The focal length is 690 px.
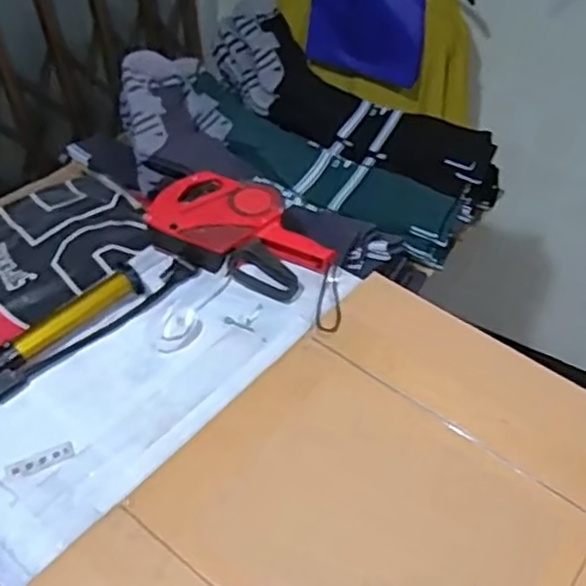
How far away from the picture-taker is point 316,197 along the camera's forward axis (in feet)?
3.456

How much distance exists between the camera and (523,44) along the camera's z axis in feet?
5.044

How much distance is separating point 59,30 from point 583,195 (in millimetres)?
1430

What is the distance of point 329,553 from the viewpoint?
2.016 feet

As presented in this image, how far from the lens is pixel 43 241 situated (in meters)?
0.961

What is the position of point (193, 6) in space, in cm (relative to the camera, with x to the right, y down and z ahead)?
(-28.3, -84.2, 211.7)

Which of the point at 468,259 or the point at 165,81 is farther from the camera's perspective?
the point at 468,259

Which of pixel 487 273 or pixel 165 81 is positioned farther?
pixel 487 273

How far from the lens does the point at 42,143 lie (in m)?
2.087

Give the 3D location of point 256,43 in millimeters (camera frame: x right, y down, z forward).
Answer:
(-57, -411, 1172)

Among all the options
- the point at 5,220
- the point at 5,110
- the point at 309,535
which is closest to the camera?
the point at 309,535

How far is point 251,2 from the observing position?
1.248m

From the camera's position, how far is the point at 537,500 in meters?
0.627

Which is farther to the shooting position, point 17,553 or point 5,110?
point 5,110

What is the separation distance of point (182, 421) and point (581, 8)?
4.157 feet

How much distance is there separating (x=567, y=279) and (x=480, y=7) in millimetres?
682

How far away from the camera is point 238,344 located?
779 millimetres

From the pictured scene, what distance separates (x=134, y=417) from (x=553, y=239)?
1.279m

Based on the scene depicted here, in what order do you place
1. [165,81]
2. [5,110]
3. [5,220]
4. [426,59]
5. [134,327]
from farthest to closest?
1. [5,110]
2. [426,59]
3. [165,81]
4. [5,220]
5. [134,327]

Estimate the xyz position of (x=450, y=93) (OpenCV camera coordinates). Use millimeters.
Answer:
(338, -425, 1458)

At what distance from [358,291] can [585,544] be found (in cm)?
36.6

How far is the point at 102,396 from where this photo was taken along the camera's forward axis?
2.427 ft

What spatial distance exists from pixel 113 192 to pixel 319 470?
0.549 meters
